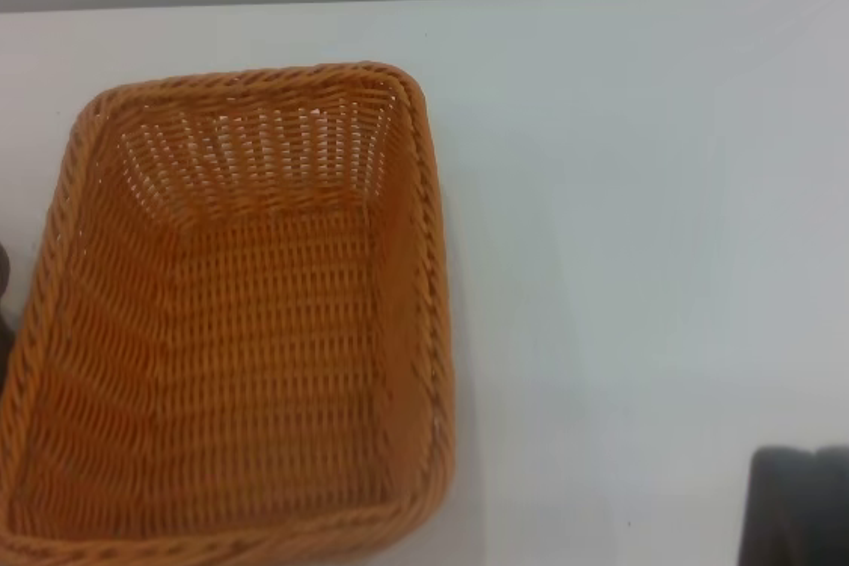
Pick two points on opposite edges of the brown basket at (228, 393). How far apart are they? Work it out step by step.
True size ≈ 20.1 cm
Opposite edges: (18, 338), (447, 311)
Apparent size = √((447 − 18)² + (338 − 311)²) = 430 px
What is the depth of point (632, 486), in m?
0.471
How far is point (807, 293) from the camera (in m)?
0.543
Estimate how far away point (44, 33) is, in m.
0.730
